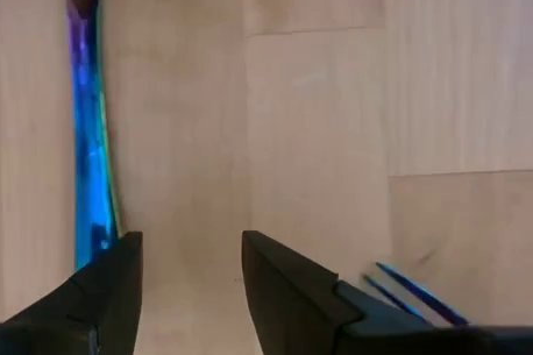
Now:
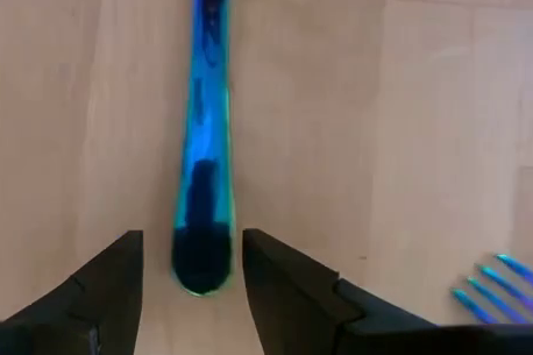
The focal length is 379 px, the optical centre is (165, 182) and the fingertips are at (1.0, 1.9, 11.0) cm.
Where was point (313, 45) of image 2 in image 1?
[184, 89]
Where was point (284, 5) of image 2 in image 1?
[154, 56]
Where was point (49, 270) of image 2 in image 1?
out of view
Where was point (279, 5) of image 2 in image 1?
[150, 56]
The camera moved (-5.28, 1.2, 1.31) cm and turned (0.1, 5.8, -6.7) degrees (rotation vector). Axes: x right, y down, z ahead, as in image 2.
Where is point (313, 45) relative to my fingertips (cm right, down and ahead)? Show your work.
Match in image 1: (184, 89)
Lens distortion: small
Corrected for the turn = (184, 89) rotated by (-0.1, -5.8, 6.7) degrees = (156, 90)
Disparity in x = 156 − 313 = -157 px
Pixels from centre = 156 − 165 = -9 px
Depth = (focal length × move right − pixels from centre × move ahead) / disparity = (379 × (-5.28) − (-9) × 1.31) / (-157) = (-2001.12 − (-11.79)) / (-157) = -1989.33 / (-157) = 12.7 cm
Right of the camera = (x − centre x) × depth / focal length = (313 − 165) × 12.7 / 379 = 5.0 cm
Down from the camera = (y − centre y) × depth / focal length = (45 − 182) × 12.7 / 379 = -4.6 cm
Offset = (right, down, depth) − fingertips = (5.0, -4.6, 12.7) − (1.0, 1.9, 11.0) = (4.0, -6.5, 1.7) cm
Between the fingers? no
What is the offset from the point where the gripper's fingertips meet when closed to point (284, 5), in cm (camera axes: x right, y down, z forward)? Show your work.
Match in image 1: (154, 56)
Lens distortion: small
Corrected for the turn = (154, 56) rotated by (-0.1, -5.8, 6.7) degrees = (130, 53)
Disparity in x = 130 − 284 = -154 px
Pixels from centre = 130 − 165 = -35 px
Depth = (focal length × move right − pixels from centre × move ahead) / disparity = (379 × (-5.28) − (-35) × 1.31) / (-154) = (-2001.12 − (-45.85)) / (-154) = -1955.27 / (-154) = 12.7 cm
Right of the camera = (x − centre x) × depth / focal length = (284 − 165) × 12.7 / 379 = 4.0 cm
Down from the camera = (y − centre y) × depth / focal length = (5 − 182) × 12.7 / 379 = -5.9 cm
Offset = (right, down, depth) − fingertips = (4.0, -5.9, 12.7) − (1.0, 1.9, 11.0) = (3.0, -7.8, 1.7) cm
Between the fingers? no
